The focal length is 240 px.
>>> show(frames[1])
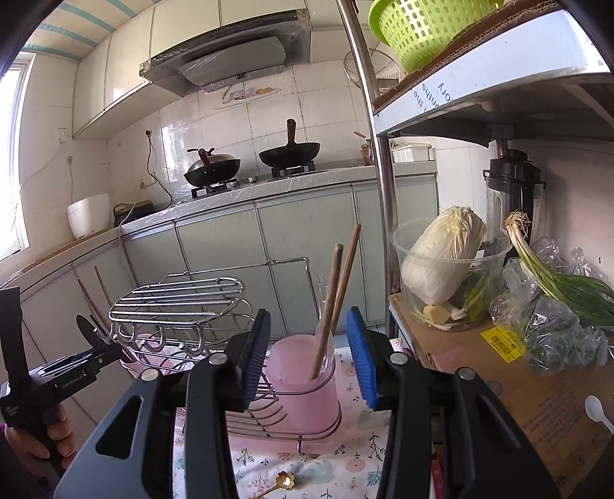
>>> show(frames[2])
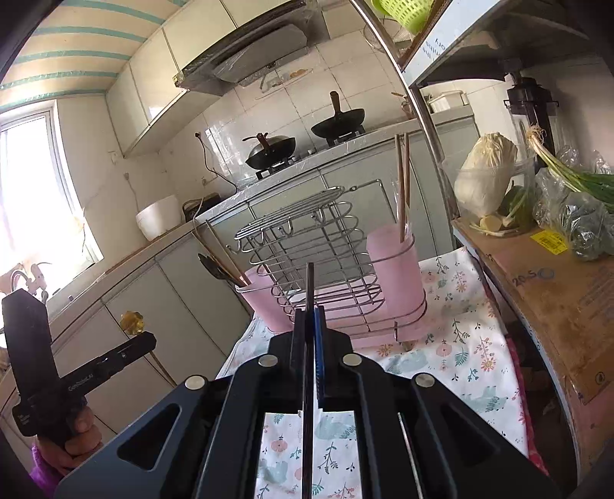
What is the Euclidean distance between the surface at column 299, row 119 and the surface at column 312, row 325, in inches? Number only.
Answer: 61.7
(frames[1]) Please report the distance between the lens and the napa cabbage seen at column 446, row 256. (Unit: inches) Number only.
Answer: 13.2
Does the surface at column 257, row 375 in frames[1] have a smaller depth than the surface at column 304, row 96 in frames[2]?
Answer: yes
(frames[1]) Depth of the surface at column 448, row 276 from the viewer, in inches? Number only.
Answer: 12.9
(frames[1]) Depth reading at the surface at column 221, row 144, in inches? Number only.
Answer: 51.4
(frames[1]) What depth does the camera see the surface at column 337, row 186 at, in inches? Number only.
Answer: 34.6
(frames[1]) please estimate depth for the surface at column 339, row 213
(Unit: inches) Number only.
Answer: 36.0
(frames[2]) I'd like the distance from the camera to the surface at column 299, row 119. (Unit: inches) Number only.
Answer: 54.2
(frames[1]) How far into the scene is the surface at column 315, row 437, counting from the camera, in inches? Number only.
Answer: 8.3
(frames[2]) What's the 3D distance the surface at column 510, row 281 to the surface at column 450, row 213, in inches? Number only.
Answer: 11.8
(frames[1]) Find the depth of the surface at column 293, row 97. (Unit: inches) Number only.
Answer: 47.9
